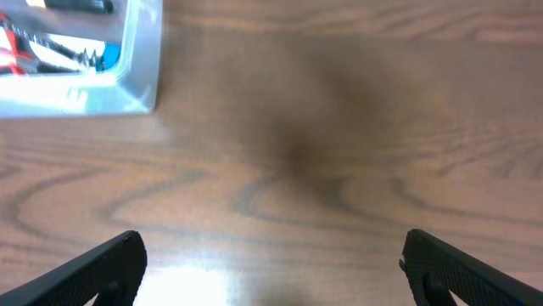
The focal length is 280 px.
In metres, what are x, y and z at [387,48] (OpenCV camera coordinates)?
(0.148, -0.128, 0.342)

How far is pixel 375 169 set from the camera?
0.992 feet

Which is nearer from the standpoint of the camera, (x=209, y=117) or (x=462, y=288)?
(x=462, y=288)

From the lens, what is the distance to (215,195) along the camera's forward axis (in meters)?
0.290

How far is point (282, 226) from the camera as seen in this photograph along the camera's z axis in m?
0.284

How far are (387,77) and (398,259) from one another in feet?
0.678

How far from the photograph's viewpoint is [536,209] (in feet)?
0.971

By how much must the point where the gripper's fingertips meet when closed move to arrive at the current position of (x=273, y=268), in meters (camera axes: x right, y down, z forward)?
(0.005, 0.081, 0.179)

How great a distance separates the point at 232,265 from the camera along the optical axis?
0.896 ft

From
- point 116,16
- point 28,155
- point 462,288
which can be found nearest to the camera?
point 462,288

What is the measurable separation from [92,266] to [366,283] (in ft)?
0.876

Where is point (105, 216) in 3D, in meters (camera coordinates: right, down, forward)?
(-0.168, 0.066, 0.281)

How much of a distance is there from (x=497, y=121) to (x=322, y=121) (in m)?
0.208

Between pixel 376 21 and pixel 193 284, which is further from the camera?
pixel 376 21

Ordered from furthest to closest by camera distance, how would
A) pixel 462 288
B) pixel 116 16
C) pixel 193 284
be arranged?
pixel 116 16, pixel 193 284, pixel 462 288

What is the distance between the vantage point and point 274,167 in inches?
11.79

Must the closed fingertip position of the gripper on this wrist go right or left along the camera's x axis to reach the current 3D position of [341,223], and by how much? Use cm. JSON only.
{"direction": "right", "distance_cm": 7.6}

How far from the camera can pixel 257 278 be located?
271 mm

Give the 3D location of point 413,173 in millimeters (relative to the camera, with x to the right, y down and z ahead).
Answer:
(160, 24, 302)

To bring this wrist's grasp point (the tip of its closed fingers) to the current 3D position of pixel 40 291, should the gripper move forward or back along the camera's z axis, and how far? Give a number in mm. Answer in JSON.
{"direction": "back", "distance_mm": 37}

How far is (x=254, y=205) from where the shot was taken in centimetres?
28.9

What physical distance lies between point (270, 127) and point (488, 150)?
0.251 metres

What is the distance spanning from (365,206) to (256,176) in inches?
4.71

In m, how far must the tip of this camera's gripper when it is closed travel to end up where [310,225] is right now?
0.200

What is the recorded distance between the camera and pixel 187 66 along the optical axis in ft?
1.073

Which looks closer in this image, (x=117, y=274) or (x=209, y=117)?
(x=117, y=274)

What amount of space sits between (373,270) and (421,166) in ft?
0.411
